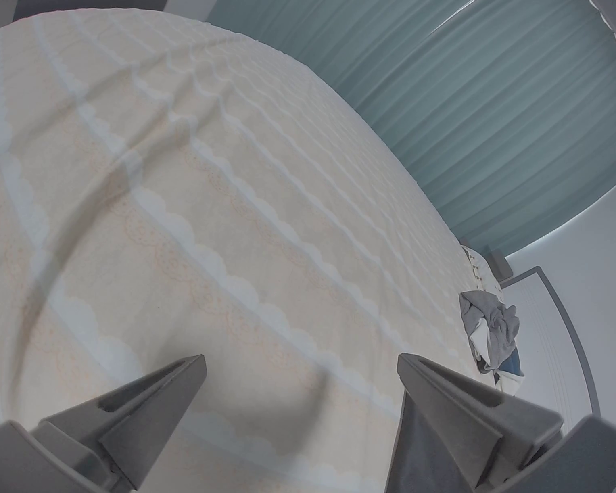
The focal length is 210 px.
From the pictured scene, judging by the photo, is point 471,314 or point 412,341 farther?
point 471,314

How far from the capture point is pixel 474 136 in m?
1.097

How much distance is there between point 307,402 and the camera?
117 mm

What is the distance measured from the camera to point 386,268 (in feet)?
0.913

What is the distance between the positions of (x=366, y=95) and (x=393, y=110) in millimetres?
211

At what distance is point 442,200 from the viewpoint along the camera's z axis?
1.411 metres

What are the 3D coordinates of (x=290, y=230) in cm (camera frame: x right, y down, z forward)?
(-1.6, -1.4, 19.0)

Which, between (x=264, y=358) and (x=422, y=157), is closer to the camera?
(x=264, y=358)

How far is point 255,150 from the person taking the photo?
0.216 meters

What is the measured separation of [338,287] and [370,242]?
11.5 cm

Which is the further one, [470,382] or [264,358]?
[264,358]

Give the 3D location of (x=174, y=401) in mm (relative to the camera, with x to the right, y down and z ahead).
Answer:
(-50, 58, 57)

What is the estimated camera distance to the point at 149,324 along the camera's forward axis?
8.4 cm

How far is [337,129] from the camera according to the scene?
0.507 meters

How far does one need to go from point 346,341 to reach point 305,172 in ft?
0.669

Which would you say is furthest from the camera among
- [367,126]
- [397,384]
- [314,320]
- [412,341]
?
[367,126]

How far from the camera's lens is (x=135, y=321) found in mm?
80

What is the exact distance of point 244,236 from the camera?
153 millimetres

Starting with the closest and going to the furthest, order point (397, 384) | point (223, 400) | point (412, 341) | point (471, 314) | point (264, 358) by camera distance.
point (223, 400) → point (264, 358) → point (397, 384) → point (412, 341) → point (471, 314)

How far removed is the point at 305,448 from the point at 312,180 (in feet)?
0.882

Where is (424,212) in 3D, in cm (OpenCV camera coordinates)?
(45.3, -13.4, 75.5)

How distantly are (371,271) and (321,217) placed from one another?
0.089 m

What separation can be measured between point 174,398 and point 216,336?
0.047 metres
